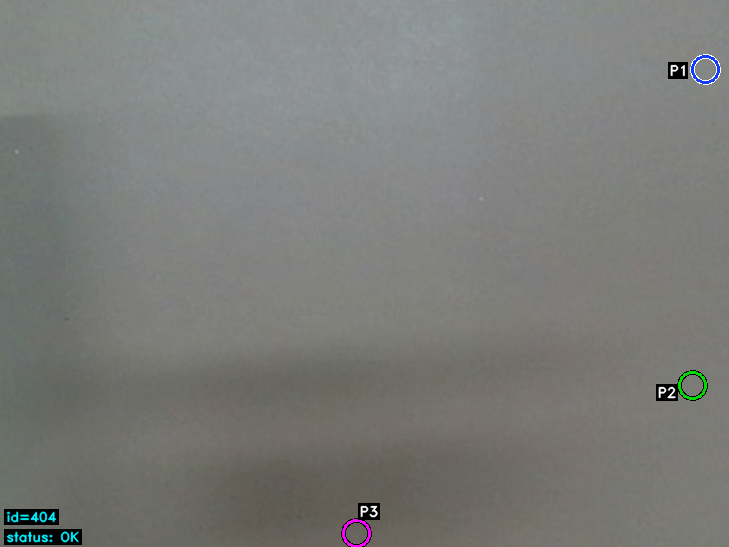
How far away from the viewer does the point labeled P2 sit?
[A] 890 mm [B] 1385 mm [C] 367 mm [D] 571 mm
[D]
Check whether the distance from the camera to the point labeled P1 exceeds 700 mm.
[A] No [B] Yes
[A]
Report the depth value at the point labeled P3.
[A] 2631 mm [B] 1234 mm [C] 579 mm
[C]
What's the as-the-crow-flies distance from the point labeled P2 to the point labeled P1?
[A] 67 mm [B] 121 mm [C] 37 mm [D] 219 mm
[D]
